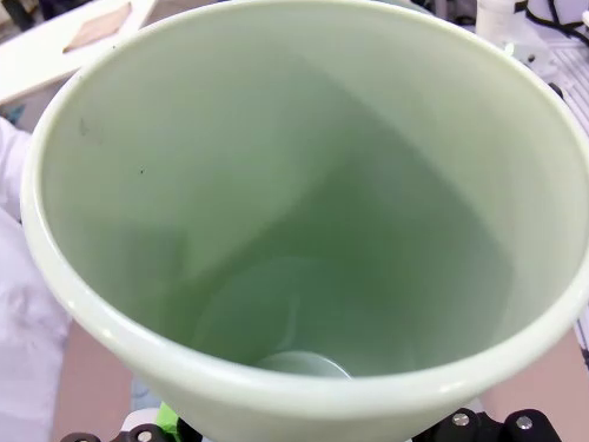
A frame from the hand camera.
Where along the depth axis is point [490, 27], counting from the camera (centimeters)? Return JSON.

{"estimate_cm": 79.1}

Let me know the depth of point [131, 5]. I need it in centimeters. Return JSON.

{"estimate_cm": 123.0}

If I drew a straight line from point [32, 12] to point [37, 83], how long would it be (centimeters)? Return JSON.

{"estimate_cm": 399.1}

